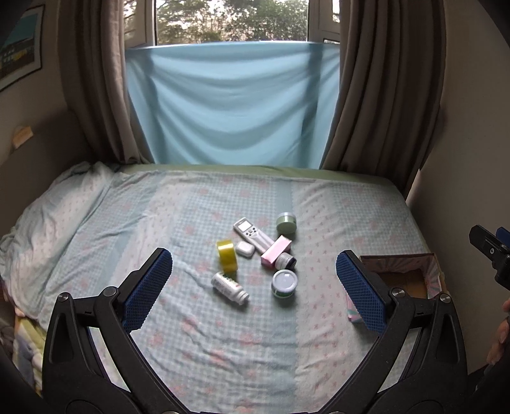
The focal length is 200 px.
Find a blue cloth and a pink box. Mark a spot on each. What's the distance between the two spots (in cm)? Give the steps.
Blue cloth: pixel (227, 102), depth ≈ 97.9 cm
Pink box: pixel (282, 245), depth ≈ 58.4 cm
Difference across the image ≈ 69.5 cm
Depth difference = 97.9 - 58.4 = 39.5 cm
Straight-line distance = √(difference across the image² + depth difference²) = √(69.5² + 39.5²) = 79.9 cm
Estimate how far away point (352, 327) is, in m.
0.40
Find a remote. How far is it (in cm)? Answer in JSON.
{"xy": [247, 230], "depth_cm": 65.3}
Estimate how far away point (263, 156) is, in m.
1.18
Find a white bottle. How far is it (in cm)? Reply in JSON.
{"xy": [225, 285], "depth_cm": 47.7}
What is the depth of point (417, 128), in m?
0.70
